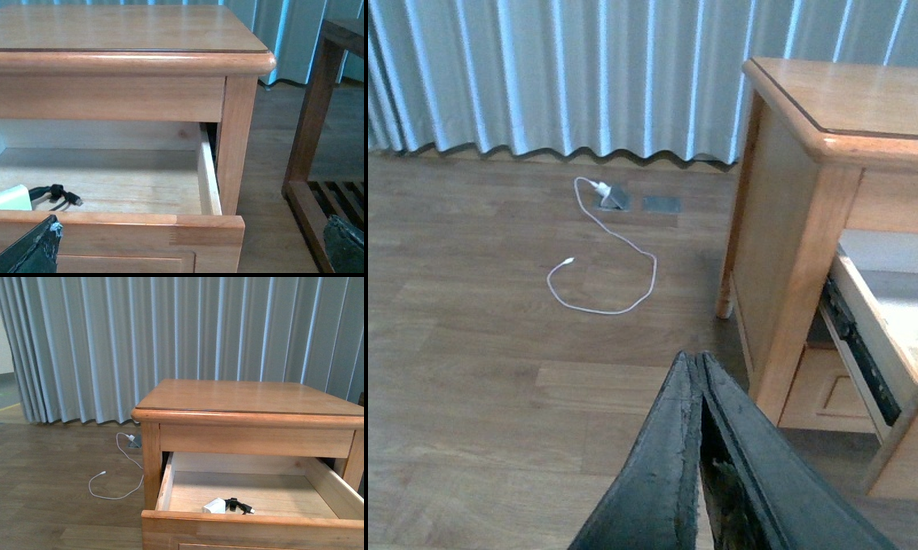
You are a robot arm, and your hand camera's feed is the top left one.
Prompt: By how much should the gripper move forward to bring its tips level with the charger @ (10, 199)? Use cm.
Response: about 23.6 cm

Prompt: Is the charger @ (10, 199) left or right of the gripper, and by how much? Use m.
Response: 0.192 m left

